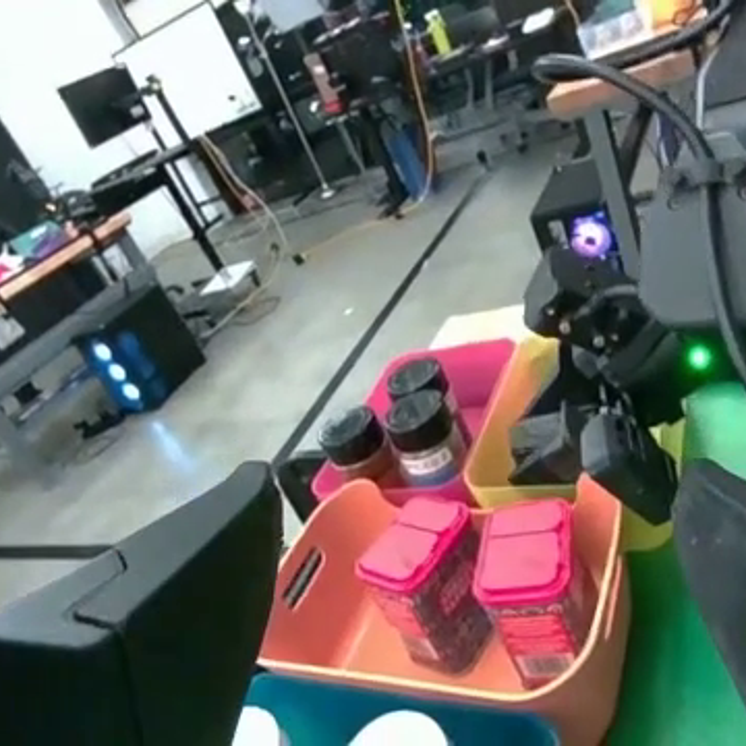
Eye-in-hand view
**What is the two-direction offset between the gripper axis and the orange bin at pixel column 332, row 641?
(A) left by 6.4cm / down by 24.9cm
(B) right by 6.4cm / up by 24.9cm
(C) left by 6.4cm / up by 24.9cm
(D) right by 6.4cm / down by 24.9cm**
A

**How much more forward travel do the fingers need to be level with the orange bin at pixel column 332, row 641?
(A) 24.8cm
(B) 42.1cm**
A

